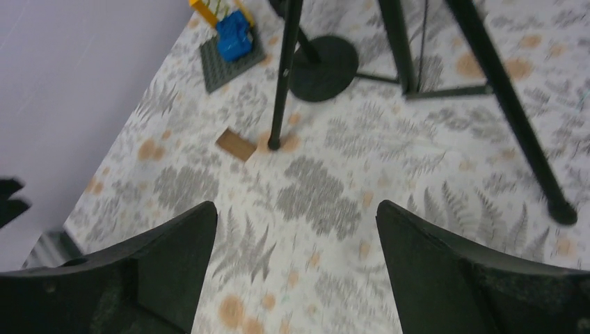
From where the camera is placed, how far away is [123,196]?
567 mm

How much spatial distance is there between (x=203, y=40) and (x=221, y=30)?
0.409 ft

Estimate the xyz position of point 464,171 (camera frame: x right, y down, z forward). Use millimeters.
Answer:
(178, 1, 320)

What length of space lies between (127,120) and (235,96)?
0.294 m

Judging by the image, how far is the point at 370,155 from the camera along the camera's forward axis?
0.374 m

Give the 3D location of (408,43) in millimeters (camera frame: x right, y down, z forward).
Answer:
(105, -120, 283)

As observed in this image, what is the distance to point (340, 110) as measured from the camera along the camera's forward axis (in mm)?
415

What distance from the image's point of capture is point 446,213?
1.031 feet

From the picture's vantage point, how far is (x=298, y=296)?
0.354 metres

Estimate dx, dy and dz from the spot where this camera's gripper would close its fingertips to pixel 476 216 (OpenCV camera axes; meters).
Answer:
(0.181, 0.028, 0.152)

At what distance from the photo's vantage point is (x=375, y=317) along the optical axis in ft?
1.020

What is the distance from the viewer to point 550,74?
1.028 feet

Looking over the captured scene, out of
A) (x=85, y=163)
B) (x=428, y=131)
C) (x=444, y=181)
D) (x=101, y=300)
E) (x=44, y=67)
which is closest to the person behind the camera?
(x=101, y=300)

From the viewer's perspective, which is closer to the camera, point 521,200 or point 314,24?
point 521,200

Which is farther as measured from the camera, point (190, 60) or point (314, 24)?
point (190, 60)

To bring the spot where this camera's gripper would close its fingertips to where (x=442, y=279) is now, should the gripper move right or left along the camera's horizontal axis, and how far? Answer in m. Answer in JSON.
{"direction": "right", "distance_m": 0.041}

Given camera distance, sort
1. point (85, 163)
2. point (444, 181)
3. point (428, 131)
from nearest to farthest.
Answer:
1. point (444, 181)
2. point (428, 131)
3. point (85, 163)

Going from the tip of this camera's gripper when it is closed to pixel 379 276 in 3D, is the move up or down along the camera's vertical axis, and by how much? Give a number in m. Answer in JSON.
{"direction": "down", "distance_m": 0.096}

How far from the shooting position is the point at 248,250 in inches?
15.98

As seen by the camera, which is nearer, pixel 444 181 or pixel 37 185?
pixel 444 181

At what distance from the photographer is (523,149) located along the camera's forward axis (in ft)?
0.746

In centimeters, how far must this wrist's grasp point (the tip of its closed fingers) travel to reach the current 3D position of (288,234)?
24.6

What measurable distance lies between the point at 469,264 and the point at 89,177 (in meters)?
0.800

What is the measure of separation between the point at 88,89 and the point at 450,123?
0.680 metres

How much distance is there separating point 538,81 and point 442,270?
340 millimetres

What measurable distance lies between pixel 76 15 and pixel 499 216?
0.754 meters

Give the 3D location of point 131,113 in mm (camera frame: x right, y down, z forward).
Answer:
(-393, -135, 703)
